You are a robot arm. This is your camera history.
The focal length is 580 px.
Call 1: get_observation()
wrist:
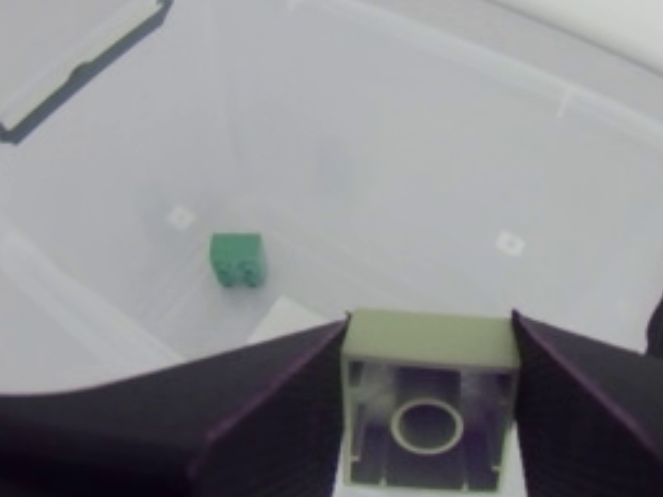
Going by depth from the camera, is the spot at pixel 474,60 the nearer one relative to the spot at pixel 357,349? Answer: No
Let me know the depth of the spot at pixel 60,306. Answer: 18.5 centimetres
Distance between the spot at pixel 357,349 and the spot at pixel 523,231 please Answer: 20.9 centimetres
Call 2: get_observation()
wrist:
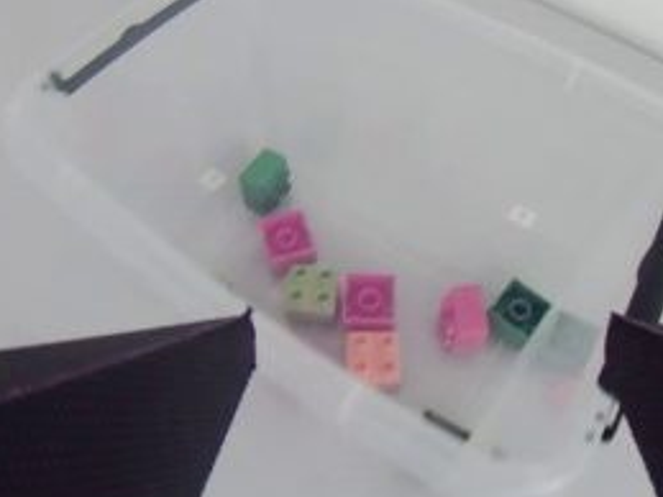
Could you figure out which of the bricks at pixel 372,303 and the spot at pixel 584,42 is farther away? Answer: The spot at pixel 584,42
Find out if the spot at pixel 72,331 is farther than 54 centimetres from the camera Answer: No
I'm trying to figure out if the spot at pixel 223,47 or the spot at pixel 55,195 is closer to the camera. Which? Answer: The spot at pixel 55,195
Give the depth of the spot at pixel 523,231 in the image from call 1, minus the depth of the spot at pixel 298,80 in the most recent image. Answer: -7.6 centimetres
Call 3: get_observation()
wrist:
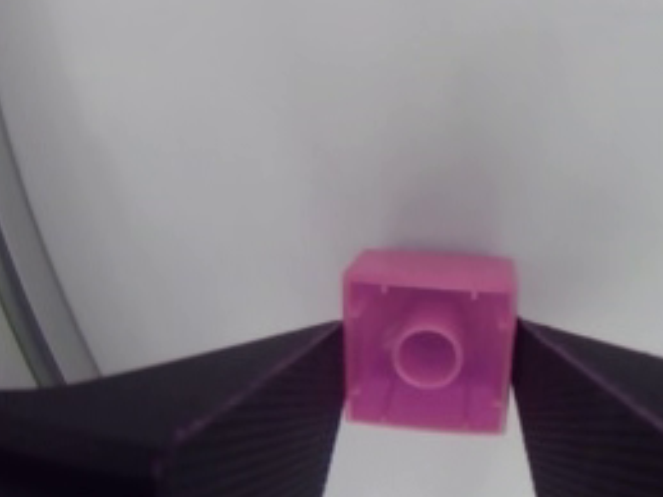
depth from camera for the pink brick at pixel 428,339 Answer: 10.1 centimetres
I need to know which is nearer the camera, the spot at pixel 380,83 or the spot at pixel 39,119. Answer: The spot at pixel 380,83
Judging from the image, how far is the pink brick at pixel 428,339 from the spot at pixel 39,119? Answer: 12.2 centimetres
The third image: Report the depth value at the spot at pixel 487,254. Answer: 12.0 centimetres
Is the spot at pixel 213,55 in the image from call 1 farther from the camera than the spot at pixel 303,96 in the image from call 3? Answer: Yes
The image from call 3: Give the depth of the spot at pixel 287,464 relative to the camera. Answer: 7.6 centimetres
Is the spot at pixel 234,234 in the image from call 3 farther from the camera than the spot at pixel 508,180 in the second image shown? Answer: No
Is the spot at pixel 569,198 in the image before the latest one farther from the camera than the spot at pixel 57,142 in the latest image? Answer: Yes
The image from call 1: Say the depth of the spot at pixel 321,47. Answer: 28.1 centimetres
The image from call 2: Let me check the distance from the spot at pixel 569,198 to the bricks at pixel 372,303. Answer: 13.3 centimetres
